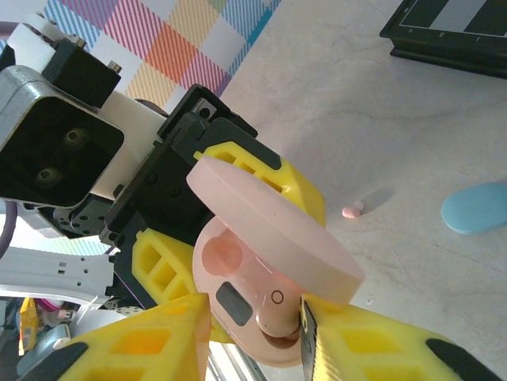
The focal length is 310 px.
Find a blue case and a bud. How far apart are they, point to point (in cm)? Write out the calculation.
Blue case: pixel (478, 209), depth ≈ 28.1 cm
Bud: pixel (273, 313), depth ≈ 9.8 cm
Gap in the image plane ≈ 20.2 cm
Depth gap = 28.1 - 9.8 = 18.3 cm
Distance = sqrt(gap in the image plane^2 + depth gap^2) = sqrt(20.2^2 + 18.3^2) = 27.3 cm
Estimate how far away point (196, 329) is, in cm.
7.4
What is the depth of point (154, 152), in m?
0.15
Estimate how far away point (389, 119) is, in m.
0.40
